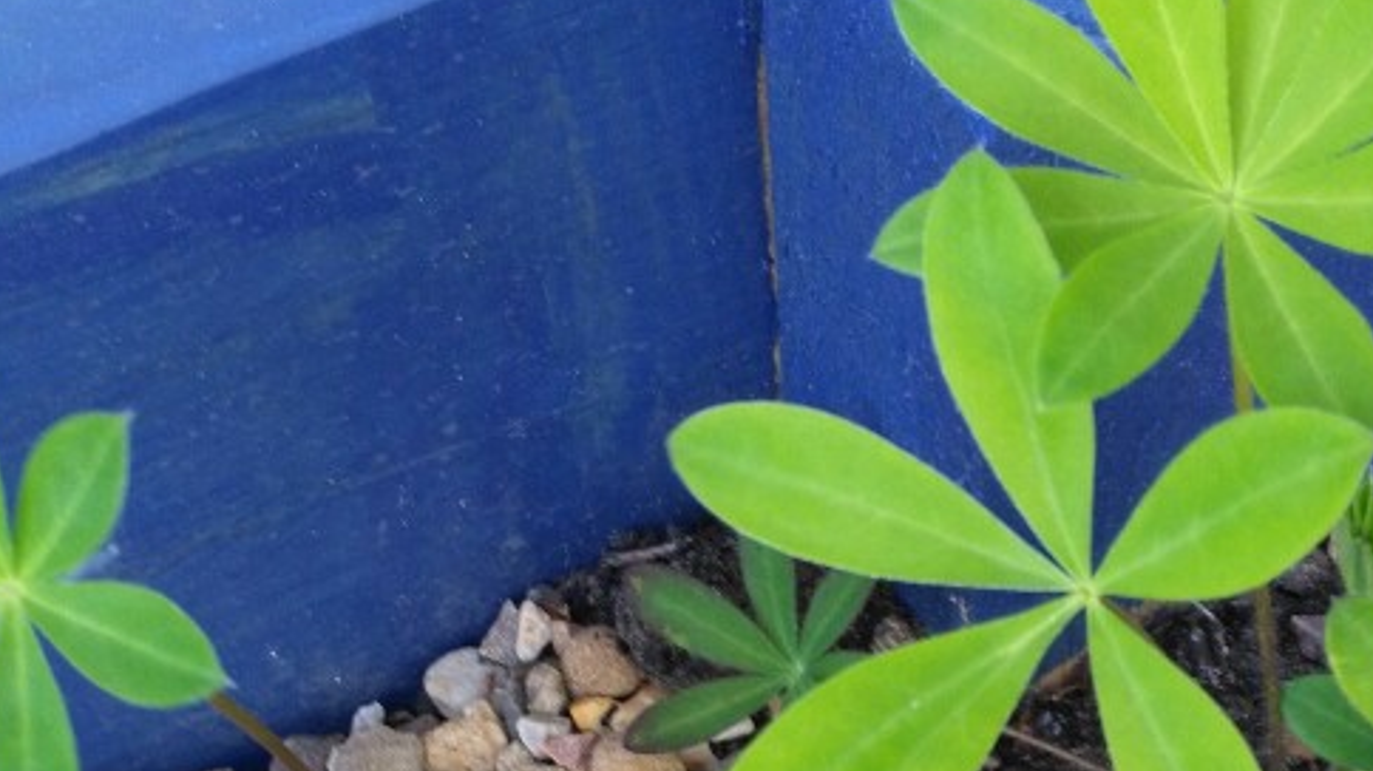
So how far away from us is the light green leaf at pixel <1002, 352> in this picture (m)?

0.397m

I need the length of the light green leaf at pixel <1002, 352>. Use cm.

4.4cm

